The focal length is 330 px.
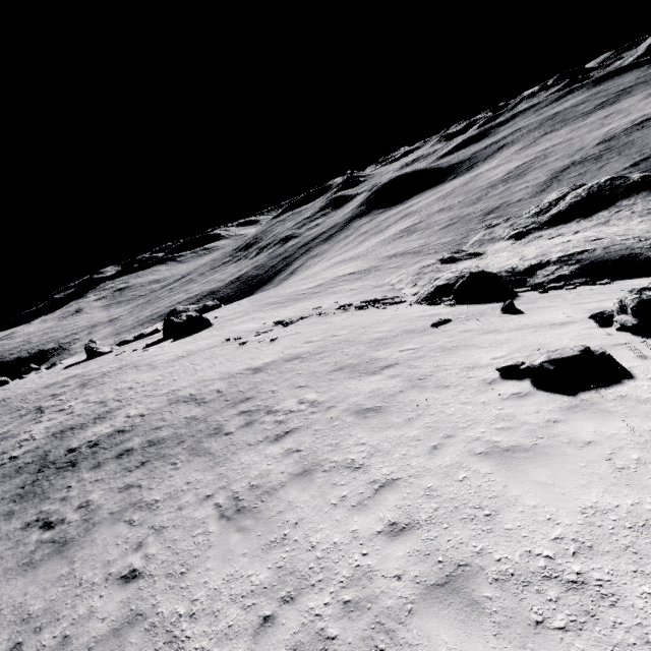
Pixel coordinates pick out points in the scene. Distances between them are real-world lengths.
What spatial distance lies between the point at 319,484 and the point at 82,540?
692cm

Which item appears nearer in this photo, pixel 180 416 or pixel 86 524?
pixel 86 524

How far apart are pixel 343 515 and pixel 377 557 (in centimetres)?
125

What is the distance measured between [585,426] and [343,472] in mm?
4647

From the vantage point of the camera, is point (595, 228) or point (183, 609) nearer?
point (183, 609)

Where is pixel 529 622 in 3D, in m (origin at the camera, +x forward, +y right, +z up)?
(3.38, 2.12, -3.08)

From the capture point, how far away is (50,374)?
38.6 m

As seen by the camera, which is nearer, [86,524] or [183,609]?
[183,609]

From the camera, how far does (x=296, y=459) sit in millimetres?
8375

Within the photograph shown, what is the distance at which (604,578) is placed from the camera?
3.43 meters

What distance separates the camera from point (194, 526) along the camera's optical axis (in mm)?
7504

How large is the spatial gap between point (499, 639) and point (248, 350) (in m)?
19.5

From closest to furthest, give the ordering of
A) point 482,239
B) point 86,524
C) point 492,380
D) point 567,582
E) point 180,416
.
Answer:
point 567,582
point 492,380
point 86,524
point 180,416
point 482,239

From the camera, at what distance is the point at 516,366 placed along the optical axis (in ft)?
26.7

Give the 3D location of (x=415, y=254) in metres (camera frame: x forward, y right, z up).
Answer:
(51.19, 14.16, 11.12)

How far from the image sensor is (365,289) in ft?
126

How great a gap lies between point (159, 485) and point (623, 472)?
1082cm

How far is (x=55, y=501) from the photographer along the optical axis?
11.2 metres

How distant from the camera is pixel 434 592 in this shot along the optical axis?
4.07m

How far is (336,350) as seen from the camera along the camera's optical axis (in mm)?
15875

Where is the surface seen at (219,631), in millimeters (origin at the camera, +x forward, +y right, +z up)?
(5004, -1634, -4699)

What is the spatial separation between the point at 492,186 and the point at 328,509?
86.5m

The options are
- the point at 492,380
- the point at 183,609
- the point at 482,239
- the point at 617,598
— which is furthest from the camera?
the point at 482,239
